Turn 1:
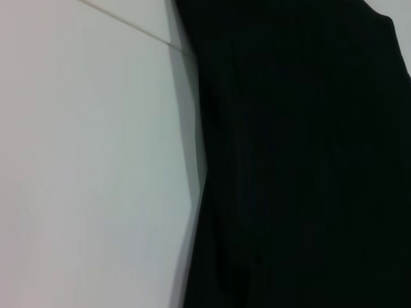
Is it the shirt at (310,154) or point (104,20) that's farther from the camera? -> The shirt at (310,154)
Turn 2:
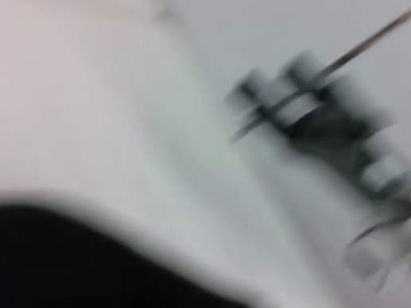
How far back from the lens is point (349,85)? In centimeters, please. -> Approx. 59.0 centimetres
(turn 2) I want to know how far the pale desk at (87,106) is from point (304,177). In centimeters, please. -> Approx. 32.9 centimetres
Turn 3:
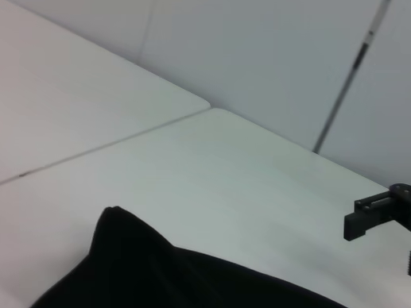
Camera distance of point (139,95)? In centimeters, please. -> Approx. 75.8 centimetres
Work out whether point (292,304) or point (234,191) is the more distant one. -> Point (234,191)
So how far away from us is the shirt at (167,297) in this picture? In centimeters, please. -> Approx. 35.8 centimetres
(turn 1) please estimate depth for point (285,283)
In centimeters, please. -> Approx. 34.1 centimetres
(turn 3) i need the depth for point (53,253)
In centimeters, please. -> Approx. 39.0 centimetres
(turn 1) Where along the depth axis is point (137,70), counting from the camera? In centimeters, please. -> Approx. 35.6 centimetres
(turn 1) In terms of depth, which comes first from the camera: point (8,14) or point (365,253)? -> Point (8,14)
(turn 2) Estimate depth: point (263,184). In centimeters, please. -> Approx. 66.1 centimetres
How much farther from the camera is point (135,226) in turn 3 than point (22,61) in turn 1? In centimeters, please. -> 9.4 centimetres
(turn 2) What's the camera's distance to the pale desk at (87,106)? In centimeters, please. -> Approx. 44.3 centimetres
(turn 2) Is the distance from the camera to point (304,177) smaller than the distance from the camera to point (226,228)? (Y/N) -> N
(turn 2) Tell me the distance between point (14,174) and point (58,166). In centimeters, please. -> Approx. 4.3 centimetres
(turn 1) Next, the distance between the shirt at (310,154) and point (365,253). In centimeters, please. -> Approx. 9.9 centimetres
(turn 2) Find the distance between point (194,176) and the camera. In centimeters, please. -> Approx. 52.6 centimetres
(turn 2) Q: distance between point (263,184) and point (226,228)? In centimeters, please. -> Approx. 16.1 centimetres
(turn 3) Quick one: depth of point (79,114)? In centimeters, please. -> Approx. 62.8 centimetres
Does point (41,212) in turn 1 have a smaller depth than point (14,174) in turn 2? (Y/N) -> Y
